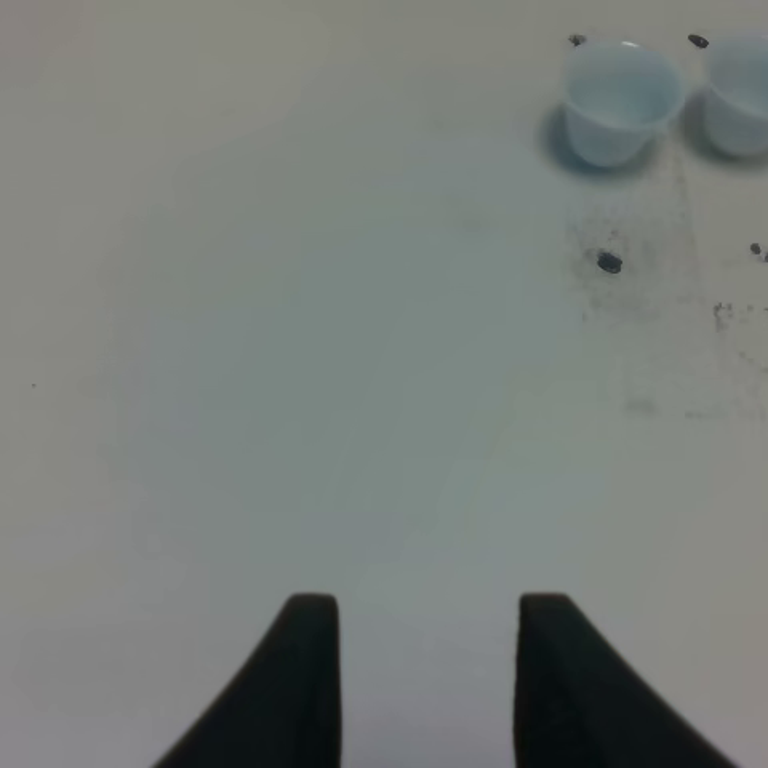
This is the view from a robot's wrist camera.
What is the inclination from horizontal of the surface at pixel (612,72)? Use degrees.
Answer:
56°.
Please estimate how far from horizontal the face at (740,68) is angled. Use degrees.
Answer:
47°.
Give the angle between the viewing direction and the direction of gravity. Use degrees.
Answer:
31°.
